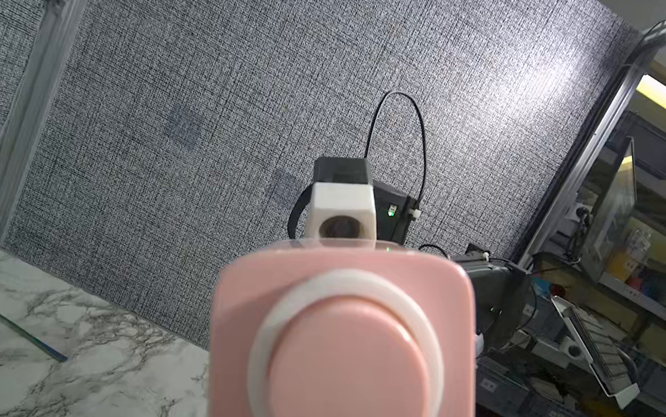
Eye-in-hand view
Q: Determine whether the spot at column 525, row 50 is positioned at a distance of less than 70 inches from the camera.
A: Yes
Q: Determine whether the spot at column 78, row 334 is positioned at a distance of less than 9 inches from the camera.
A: No
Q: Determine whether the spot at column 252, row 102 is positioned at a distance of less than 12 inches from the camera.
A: No
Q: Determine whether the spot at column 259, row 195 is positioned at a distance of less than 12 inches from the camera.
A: No
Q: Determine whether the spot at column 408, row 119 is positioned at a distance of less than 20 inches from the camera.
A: No
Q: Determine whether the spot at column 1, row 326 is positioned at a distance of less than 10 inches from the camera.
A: No
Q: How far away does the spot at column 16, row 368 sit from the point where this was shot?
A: Approximately 17 inches
